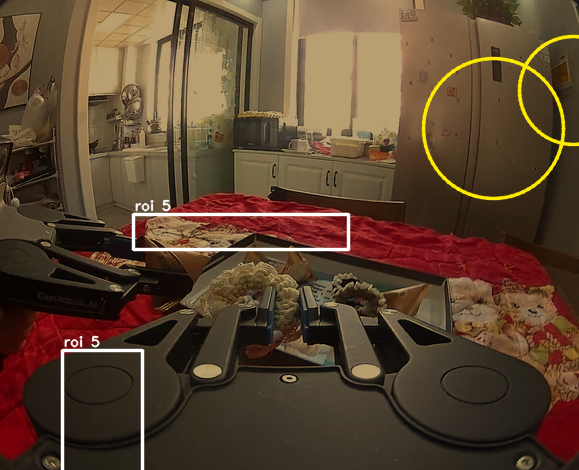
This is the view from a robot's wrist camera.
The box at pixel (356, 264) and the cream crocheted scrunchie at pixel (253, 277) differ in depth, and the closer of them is the cream crocheted scrunchie.
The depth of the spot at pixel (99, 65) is 2.6 meters.
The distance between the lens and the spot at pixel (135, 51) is 3.0 meters.
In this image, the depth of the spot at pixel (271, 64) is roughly 2.2 meters.
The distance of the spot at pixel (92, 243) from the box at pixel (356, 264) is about 0.3 meters.
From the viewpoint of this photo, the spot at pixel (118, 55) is 2.8 meters away.
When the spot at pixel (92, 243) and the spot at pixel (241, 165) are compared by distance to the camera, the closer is the spot at pixel (92, 243).
